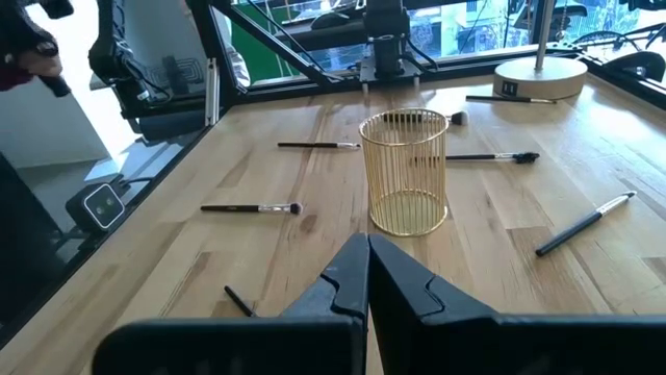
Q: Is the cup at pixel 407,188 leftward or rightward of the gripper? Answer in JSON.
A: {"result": "right"}
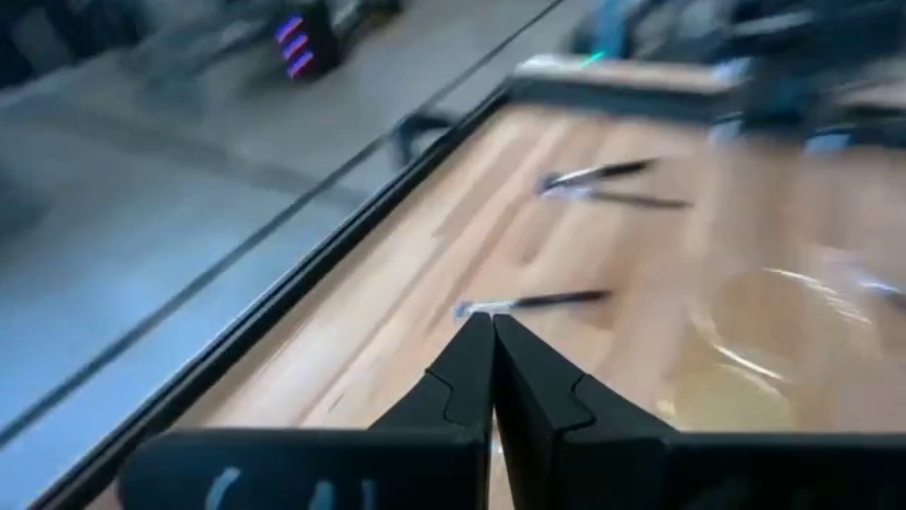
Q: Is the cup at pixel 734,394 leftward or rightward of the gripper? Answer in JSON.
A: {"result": "right"}
